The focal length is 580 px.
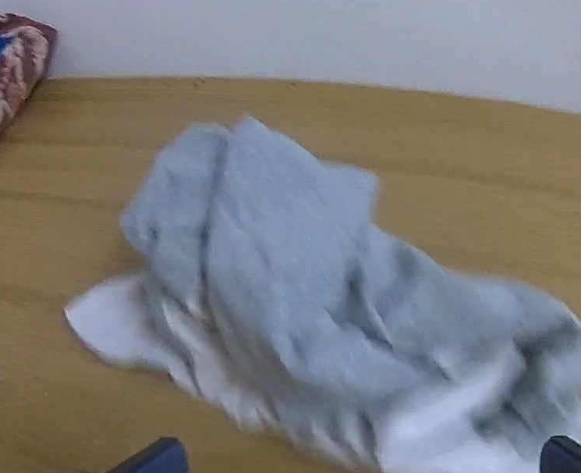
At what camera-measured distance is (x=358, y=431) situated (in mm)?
252

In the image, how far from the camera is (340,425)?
10.10 inches

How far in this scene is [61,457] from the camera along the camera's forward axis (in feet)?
0.880

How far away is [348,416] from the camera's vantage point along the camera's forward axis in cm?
25.7

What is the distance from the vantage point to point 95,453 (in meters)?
0.269

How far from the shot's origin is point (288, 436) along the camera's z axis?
0.873 ft

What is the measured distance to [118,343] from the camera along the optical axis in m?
0.337
